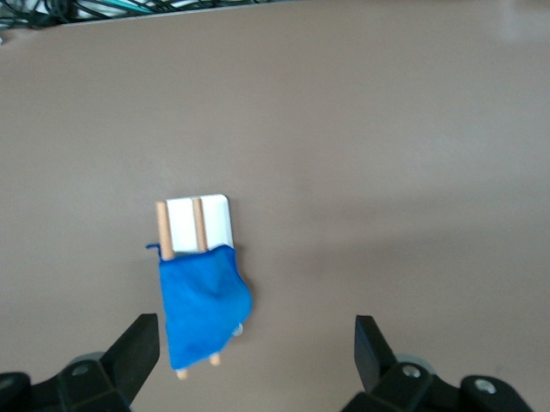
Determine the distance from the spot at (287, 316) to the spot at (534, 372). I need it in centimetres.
45.5

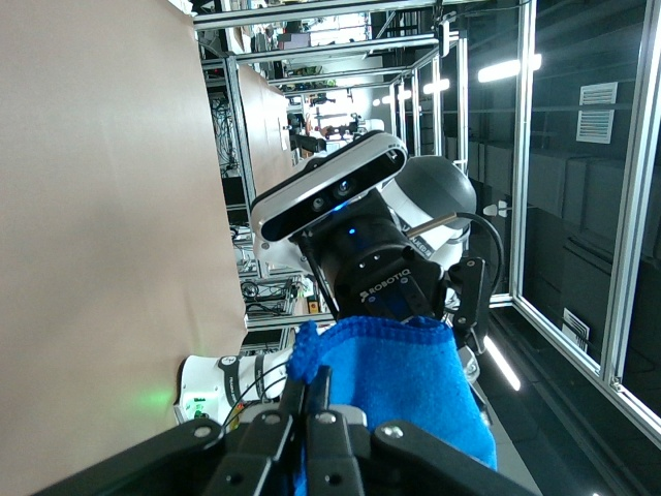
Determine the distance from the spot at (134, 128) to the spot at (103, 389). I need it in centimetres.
56.1

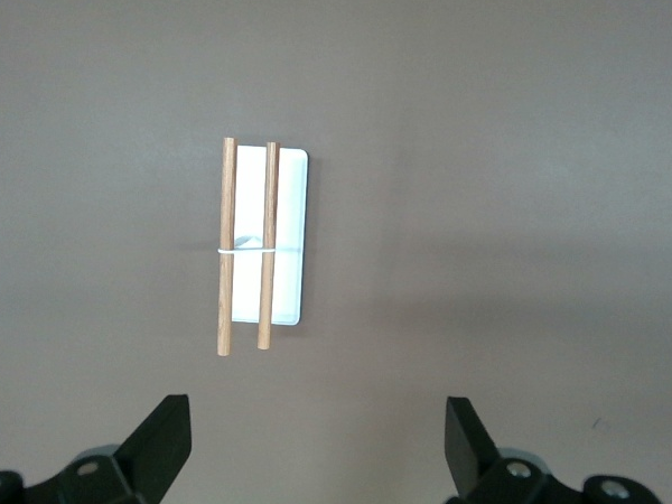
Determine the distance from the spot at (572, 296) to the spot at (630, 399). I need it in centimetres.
18.2

